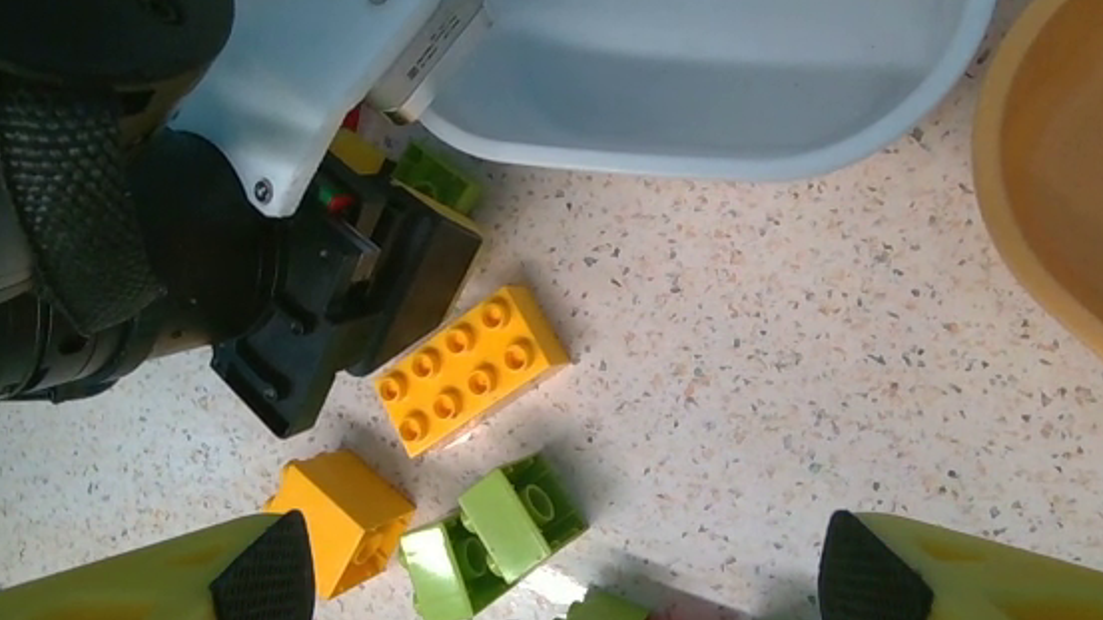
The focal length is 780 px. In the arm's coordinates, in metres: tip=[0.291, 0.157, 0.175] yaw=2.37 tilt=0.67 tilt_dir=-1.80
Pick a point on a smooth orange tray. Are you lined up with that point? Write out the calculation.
Smooth orange tray: at (1084, 102)
Going straight down, the gripper lands at: (763, 418)
Error right in the image ≈ 0.091 m
Error up in the image ≈ 0.089 m
Image right, in the arm's axes = (cos(yaw), sin(yaw)) = (cos(2.37), sin(2.37)) = (-0.717, 0.697)
Image up, in the arm's axes = (-sin(yaw), cos(yaw)) = (-0.697, -0.717)
Move = error right × image right + error up × image up = 0.091 × (-0.717, 0.697) + 0.089 × (-0.697, -0.717) = (-0.127, 0.000) m
Target = tip + move = (0.291, 0.157) + (-0.127, 0.000) = (0.164, 0.157) m
Length of the move = √((-0.127)² + 0.000²) = 0.127 m
Lined up (within 0.02 m)? 0.127 ≥ 0.02, so no
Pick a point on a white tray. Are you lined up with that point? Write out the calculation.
White tray: at (713, 12)
Going straight down, the gripper lands at: (763, 418)
Error right in the image ≈ -0.010 m
Error up in the image ≈ 0.132 m
Image right, in the arm's axes = (cos(yaw), sin(yaw)) = (cos(2.37), sin(2.37)) = (-0.717, 0.697)
Image up, in the arm's axes = (-sin(yaw), cos(yaw)) = (-0.697, -0.717)
Move = error right × image right + error up × image up = -0.010 × (-0.717, 0.697) + 0.132 × (-0.697, -0.717) = (-0.085, -0.102) m
Target = tip + move = (0.291, 0.157) + (-0.085, -0.102) = (0.206, 0.055) m
Length of the move = √((-0.085)² + (-0.102)²) = 0.133 m
Lined up (within 0.02 m)? 0.133 ≥ 0.02, so no
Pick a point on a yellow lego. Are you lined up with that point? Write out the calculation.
Yellow lego: at (499, 351)
Going straight down, the gripper lands at: (763, 418)
Error right in the image ≈ -0.083 m
Error up in the image ≈ 0.022 m
Image right, in the arm's axes = (cos(yaw), sin(yaw)) = (cos(2.37), sin(2.37)) = (-0.717, 0.697)
Image up, in the arm's axes = (-sin(yaw), cos(yaw)) = (-0.697, -0.717)
Move = error right × image right + error up × image up = -0.083 × (-0.717, 0.697) + 0.022 × (-0.697, -0.717) = (0.044, -0.074) m
Target = tip + move = (0.291, 0.157) + (0.044, -0.074) = (0.335, 0.083) m
Length of the move = √(0.044² + (-0.074)²) = 0.086 m
Lined up (within 0.02 m)? 0.086 ≥ 0.02, so no
